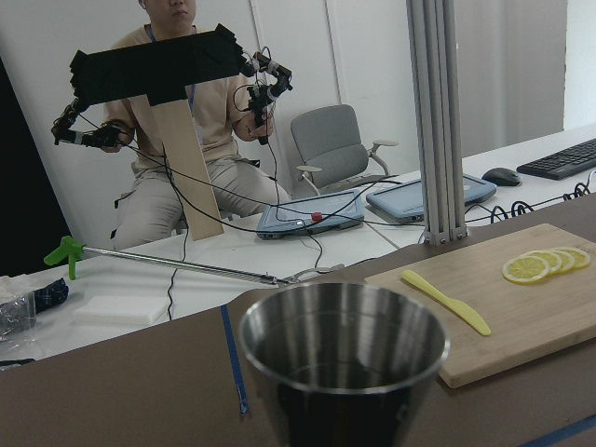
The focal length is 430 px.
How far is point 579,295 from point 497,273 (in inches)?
4.06

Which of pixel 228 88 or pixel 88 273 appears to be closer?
pixel 88 273

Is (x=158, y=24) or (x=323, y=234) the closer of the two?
(x=323, y=234)

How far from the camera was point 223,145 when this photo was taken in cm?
169.5

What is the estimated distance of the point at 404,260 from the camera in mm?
707

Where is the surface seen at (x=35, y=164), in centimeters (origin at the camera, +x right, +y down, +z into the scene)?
(-130.4, -30.6, 214.5)

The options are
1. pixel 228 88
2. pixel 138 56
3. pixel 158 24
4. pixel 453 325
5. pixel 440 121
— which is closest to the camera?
pixel 453 325

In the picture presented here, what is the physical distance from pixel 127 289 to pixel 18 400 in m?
0.500

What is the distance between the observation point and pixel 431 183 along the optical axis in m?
0.700

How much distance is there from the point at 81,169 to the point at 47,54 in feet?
1.895

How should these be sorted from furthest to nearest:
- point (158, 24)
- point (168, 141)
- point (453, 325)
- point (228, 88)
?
point (228, 88) > point (158, 24) > point (168, 141) > point (453, 325)

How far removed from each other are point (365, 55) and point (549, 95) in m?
1.036

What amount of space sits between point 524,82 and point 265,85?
180.2 cm

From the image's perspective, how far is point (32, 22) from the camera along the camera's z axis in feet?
6.708

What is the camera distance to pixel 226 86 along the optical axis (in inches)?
64.16

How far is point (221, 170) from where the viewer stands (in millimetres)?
1607

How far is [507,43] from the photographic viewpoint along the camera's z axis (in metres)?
2.417

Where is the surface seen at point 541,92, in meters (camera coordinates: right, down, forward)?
(1.314, -0.721, 2.335)

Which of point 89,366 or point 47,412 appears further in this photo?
point 89,366

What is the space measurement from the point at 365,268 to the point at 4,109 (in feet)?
6.885

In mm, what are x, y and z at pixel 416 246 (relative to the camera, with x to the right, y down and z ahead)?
(203, 35, 743)

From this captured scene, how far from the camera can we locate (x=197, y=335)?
24.81 inches

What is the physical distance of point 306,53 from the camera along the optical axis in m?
2.487
